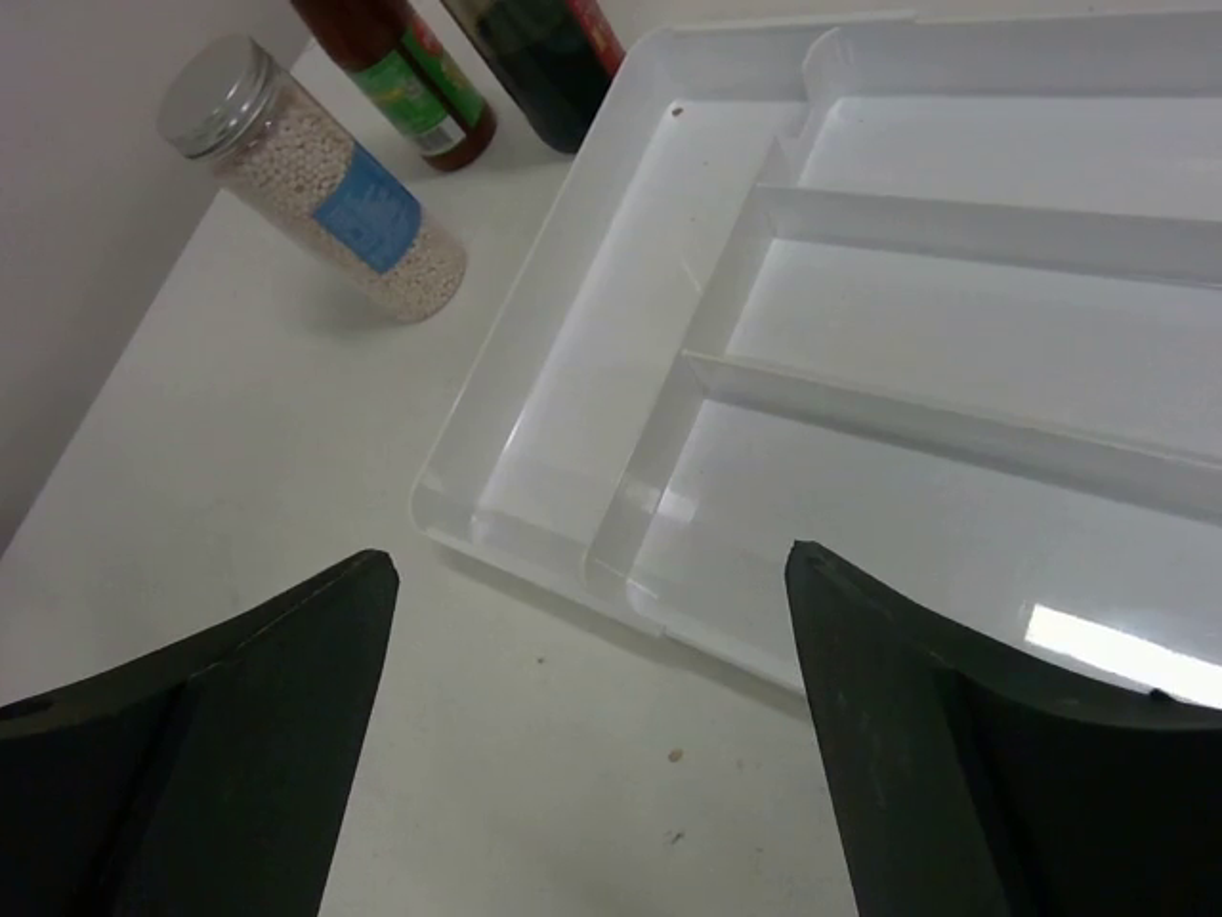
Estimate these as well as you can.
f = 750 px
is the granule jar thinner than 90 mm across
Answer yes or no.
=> yes
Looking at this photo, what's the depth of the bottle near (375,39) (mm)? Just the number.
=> 387
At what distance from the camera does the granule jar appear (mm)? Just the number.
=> 307
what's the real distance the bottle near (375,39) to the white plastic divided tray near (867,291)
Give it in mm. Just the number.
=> 285
